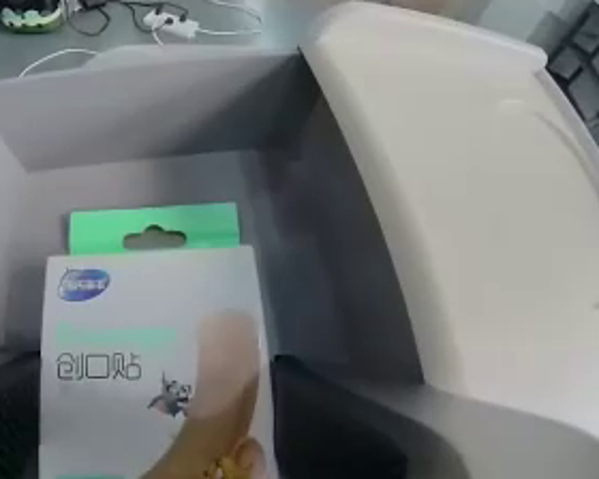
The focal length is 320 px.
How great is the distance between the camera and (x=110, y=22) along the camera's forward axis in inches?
40.84

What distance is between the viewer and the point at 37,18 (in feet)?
2.663

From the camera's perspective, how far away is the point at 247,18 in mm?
1327

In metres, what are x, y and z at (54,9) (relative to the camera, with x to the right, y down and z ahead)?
(-0.901, -0.950, 0.842)

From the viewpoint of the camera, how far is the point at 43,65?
2.769ft

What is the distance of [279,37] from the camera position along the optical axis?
133.5cm

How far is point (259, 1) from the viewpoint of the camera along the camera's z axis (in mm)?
1427

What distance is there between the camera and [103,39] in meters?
0.990

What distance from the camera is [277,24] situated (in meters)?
1.376

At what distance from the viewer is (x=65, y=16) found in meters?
0.922
